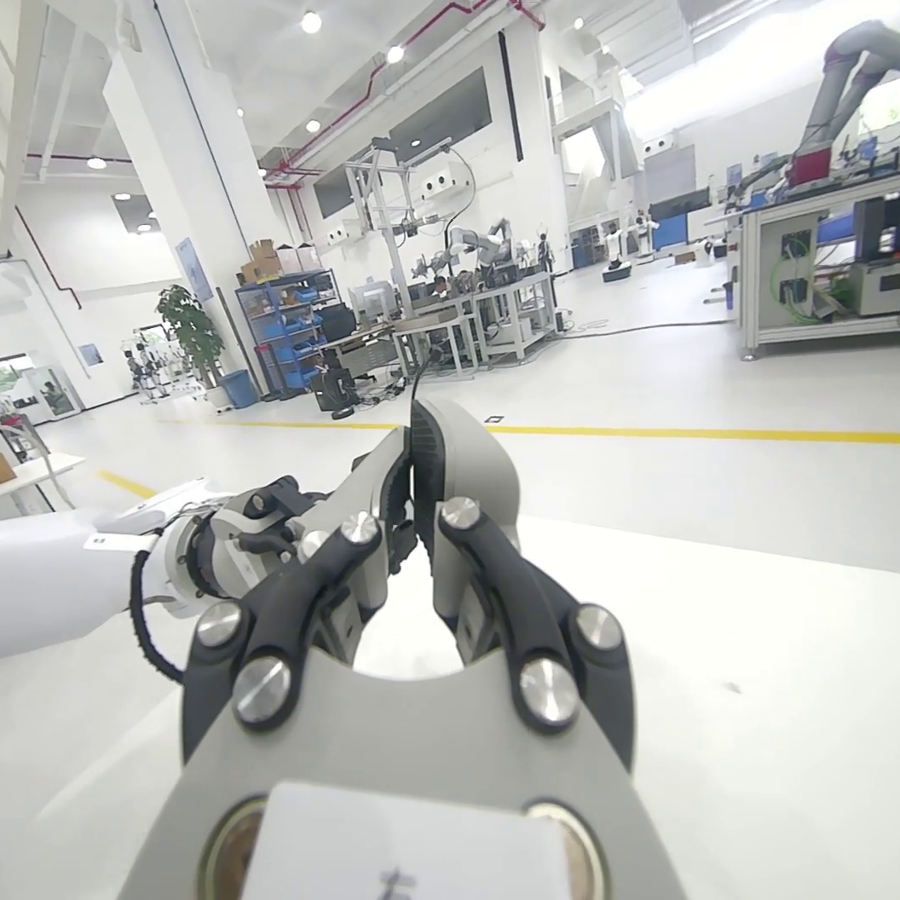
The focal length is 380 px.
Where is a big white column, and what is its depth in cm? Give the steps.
Pixel: (172, 111)
Opposite edges: (153, 207), (257, 163)
Size in pixels = √((257 - 153)² + (207 - 163)²) = 113 px
True size ≈ 116.5 cm
Distance = focal length · true size / size in pixels = 380 · 116.5 / 113 = 391.8 cm
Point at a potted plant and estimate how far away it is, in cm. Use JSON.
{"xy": [180, 310], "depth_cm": 439.7}
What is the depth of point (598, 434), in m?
2.071
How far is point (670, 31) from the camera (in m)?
4.998
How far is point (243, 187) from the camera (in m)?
4.005
